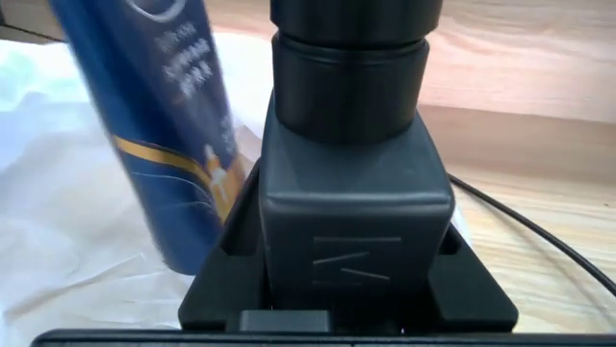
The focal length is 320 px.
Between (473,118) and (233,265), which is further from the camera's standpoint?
(473,118)

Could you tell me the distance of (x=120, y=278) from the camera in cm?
18.0

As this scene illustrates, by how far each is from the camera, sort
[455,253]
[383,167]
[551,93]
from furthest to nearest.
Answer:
[551,93] > [455,253] > [383,167]

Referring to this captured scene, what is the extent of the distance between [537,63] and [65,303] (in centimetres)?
44.3

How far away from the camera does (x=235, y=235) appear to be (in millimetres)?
85

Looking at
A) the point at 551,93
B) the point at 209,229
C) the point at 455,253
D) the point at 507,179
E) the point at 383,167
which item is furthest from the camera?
the point at 551,93

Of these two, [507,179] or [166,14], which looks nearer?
[166,14]

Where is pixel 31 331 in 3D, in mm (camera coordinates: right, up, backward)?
(-135, -77, -157)

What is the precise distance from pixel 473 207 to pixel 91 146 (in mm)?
256

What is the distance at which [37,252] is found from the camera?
17.3 centimetres

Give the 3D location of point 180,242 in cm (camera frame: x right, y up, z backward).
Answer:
(-5.3, -2.9, -13.6)

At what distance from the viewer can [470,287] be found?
0.071 meters

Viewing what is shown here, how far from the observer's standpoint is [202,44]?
0.125 metres

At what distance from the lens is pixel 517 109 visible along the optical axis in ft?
1.167

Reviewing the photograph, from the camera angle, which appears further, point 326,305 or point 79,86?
point 79,86

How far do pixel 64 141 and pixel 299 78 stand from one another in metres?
0.172

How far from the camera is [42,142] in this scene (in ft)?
0.553

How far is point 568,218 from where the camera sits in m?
0.229

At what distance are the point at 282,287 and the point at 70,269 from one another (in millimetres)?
173

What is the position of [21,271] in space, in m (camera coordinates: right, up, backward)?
(-0.149, -0.051, -0.166)

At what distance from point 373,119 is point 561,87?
0.388 metres

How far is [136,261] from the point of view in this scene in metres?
0.186

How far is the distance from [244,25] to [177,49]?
29.5 cm
